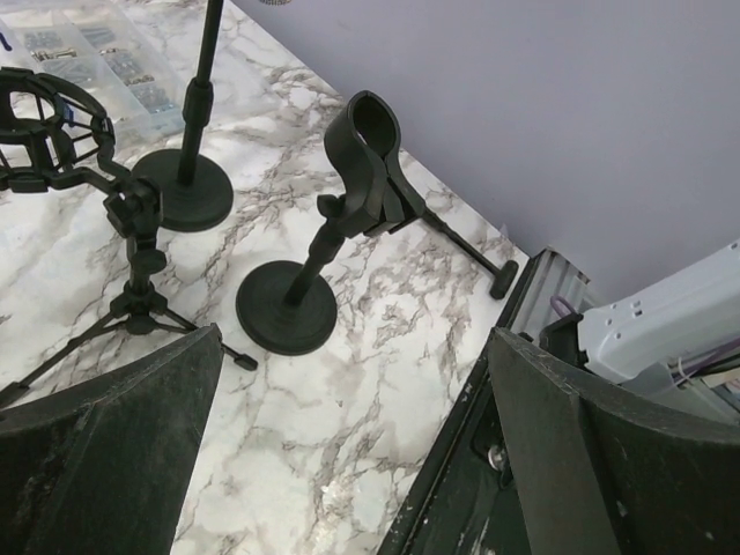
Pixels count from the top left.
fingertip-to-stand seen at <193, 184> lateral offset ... Left by 0.194 m
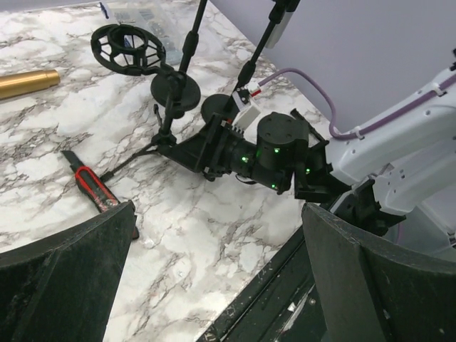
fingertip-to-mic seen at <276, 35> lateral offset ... Right by 0.087 m
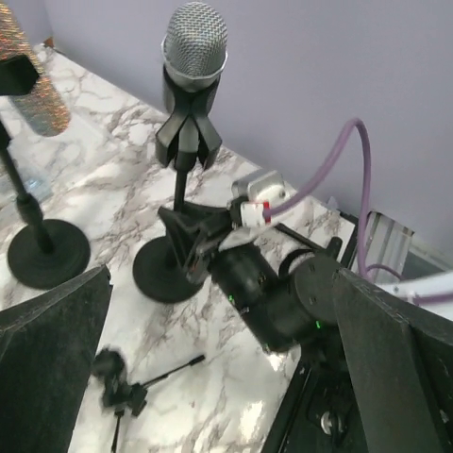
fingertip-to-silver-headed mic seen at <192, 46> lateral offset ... Left by 0.026 m
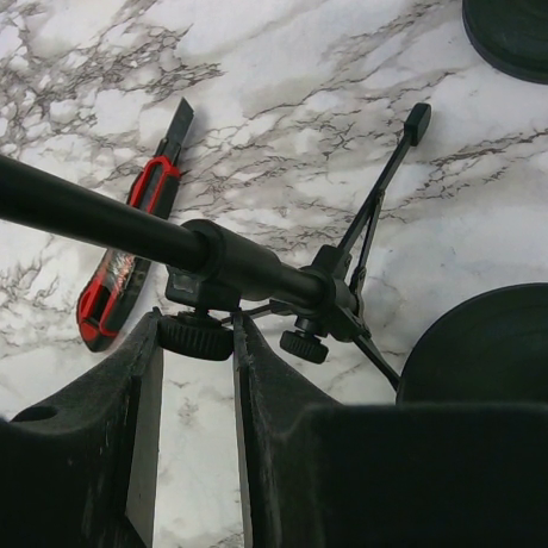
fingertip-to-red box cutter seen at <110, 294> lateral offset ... Left by 0.070 m
